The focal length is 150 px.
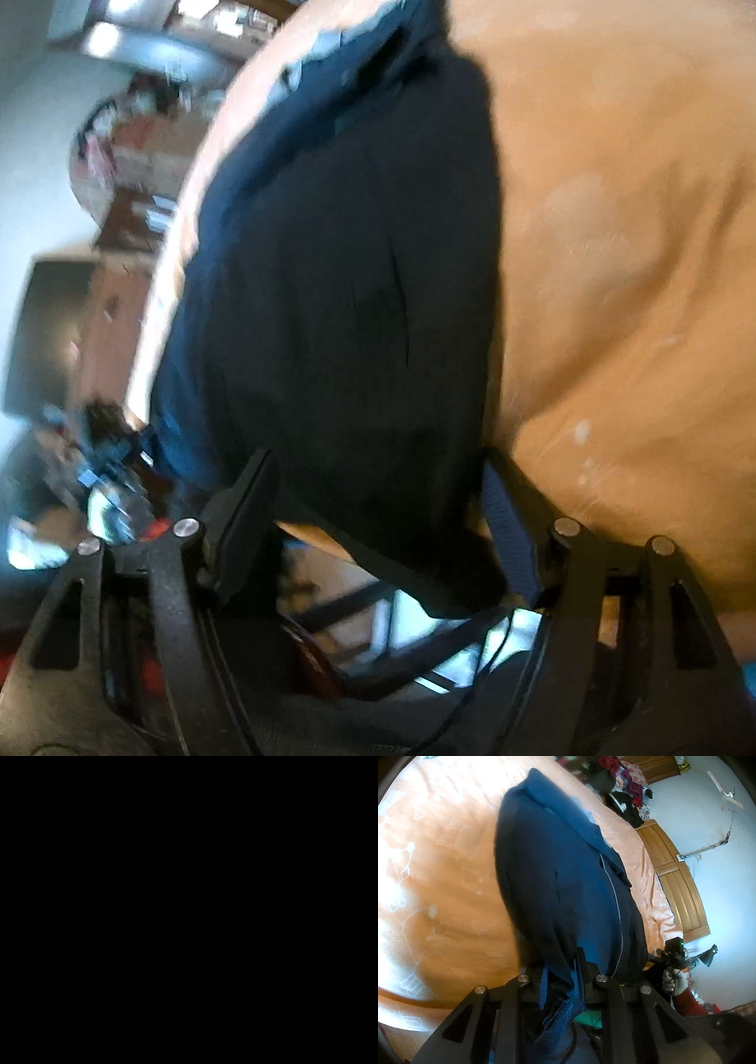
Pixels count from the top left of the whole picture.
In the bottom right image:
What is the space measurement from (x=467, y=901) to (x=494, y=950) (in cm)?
4.3

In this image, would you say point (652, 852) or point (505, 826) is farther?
point (652, 852)

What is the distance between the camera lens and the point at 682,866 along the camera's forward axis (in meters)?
1.141

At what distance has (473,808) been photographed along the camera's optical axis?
0.112m

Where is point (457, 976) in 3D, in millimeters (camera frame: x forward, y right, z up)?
(74, -74, -43)

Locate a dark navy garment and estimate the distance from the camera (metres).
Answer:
[555, 869], 0.168 metres

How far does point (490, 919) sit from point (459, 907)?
2.7 centimetres

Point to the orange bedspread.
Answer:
[437,874]

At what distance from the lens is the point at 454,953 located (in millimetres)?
77

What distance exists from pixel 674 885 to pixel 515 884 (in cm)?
156.4

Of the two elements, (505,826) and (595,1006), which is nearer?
(595,1006)

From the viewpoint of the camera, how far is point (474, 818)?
11.2cm

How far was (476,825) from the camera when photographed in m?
0.115

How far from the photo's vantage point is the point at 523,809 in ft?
0.574

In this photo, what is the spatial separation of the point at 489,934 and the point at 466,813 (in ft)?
0.436

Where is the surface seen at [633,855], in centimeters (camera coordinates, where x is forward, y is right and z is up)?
(91.8, 48.5, 41.1)

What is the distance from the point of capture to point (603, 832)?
599mm

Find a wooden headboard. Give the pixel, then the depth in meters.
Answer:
(680, 889), 1.119 meters

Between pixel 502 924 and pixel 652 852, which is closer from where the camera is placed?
pixel 502 924

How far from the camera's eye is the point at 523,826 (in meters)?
0.162
